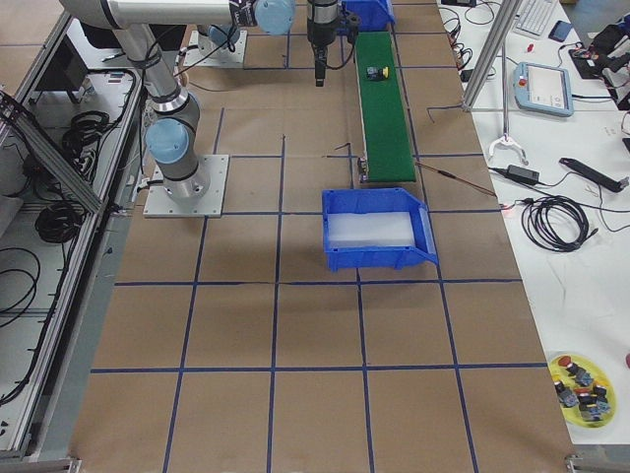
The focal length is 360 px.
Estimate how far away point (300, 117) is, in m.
1.396
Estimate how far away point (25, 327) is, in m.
1.660
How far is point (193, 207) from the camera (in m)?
1.180
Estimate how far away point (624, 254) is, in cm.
117.9
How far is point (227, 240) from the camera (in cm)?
113.7
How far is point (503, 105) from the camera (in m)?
1.485
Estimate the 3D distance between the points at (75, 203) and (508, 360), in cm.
210.3
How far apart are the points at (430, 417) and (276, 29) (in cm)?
94.2
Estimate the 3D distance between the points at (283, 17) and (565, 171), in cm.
120.0
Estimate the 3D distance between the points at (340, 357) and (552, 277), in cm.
73.4
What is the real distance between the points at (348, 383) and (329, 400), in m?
0.064
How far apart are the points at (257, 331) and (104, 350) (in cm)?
40.8
